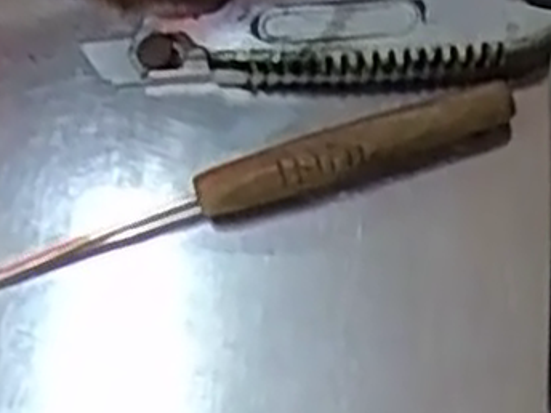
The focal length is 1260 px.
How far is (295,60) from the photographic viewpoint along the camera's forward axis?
401 millimetres

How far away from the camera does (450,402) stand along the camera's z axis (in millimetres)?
368

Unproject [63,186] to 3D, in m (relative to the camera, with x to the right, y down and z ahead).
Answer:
(-0.067, -0.006, 0.409)

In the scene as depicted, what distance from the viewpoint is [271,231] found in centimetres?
39.2

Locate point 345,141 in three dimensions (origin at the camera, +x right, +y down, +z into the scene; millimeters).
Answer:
(21, -20, 384)

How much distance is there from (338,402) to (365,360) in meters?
0.015

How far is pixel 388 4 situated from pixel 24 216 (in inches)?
5.22

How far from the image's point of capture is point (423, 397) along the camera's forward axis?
369 millimetres

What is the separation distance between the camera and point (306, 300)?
38.2cm

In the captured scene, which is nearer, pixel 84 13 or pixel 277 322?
pixel 277 322

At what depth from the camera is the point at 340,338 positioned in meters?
0.377

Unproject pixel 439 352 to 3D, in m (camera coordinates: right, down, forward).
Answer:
(0.049, 0.044, 0.373)

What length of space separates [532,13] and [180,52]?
0.113 metres

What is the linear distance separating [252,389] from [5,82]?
137mm

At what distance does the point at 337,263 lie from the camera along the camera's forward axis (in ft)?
1.261

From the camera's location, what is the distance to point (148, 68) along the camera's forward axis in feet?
1.355

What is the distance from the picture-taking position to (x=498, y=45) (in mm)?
391

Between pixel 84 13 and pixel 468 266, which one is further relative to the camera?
pixel 84 13

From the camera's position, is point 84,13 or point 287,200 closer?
point 287,200

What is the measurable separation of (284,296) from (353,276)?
0.071ft

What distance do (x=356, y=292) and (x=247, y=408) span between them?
4.7 centimetres
